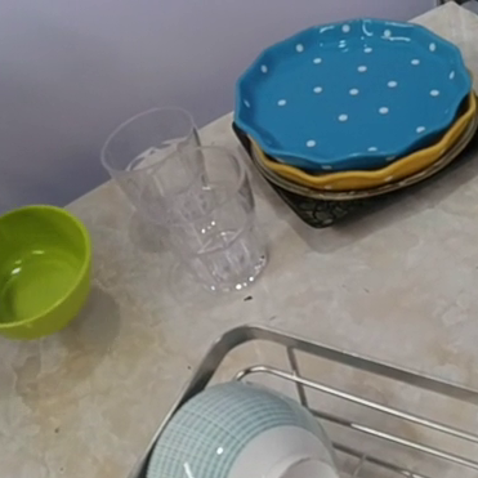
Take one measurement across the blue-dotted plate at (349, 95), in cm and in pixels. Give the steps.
True span ≈ 19.4 cm
Edge pixels: (236, 94), (467, 94)
Span in pixels = 467 - 236 = 231 px
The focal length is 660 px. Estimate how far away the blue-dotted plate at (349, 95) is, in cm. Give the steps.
Depth = focal length × true span / span in pixels = 660 × 19.4 / 231 = 55.4 cm
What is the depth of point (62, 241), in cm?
51.3
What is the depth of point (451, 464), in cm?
38.7
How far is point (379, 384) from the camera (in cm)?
43.4
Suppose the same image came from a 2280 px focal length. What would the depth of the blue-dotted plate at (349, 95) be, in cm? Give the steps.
Depth = focal length × true span / span in pixels = 2280 × 19.4 / 231 = 191.5 cm
